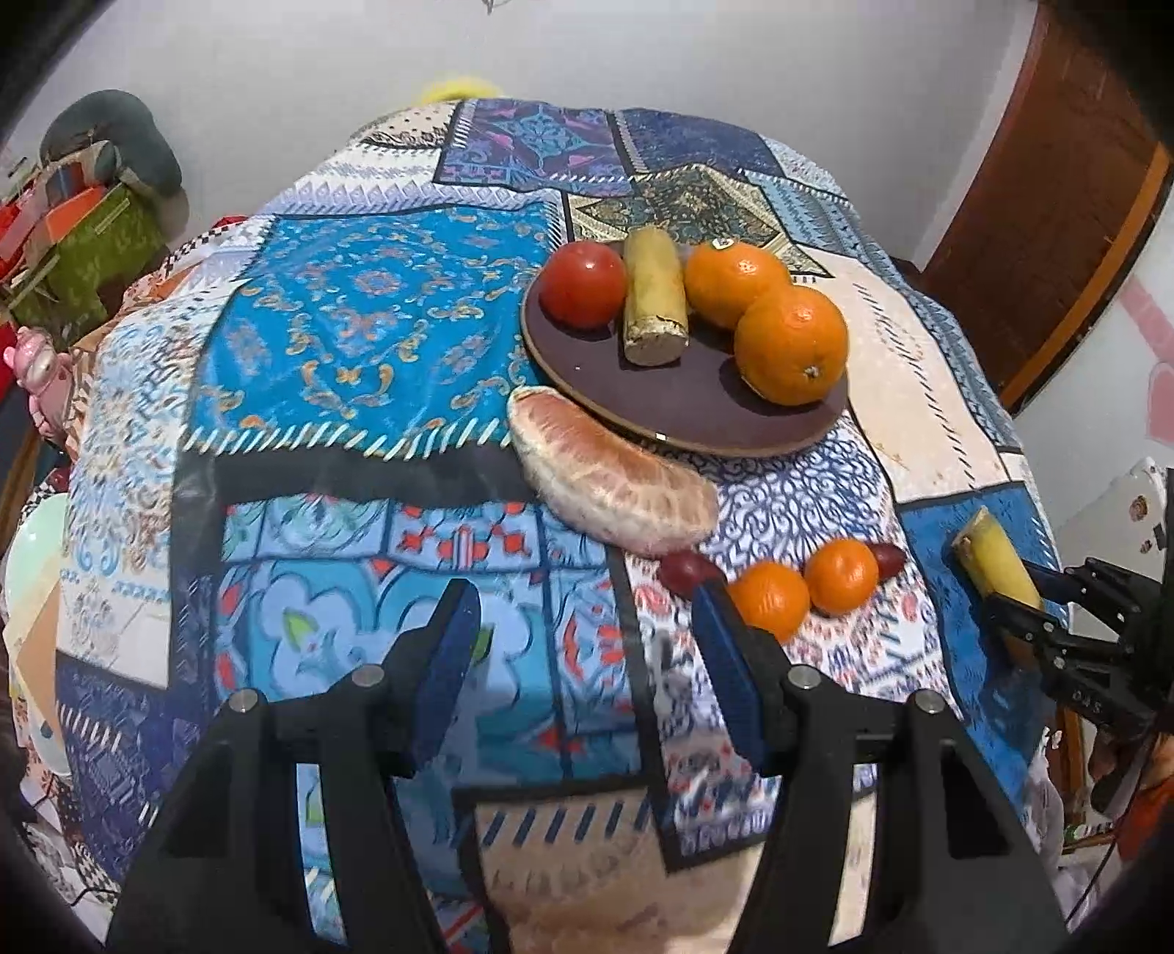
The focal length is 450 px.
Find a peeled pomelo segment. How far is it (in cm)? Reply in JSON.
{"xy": [610, 474], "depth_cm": 17.8}
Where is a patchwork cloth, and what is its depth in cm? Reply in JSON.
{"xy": [353, 346], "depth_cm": 21.5}
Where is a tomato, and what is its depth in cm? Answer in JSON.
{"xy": [584, 283], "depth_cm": 22.0}
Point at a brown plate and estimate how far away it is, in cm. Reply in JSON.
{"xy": [683, 412], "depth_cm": 21.7}
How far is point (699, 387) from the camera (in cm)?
23.4
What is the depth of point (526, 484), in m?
0.191
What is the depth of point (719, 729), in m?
0.141
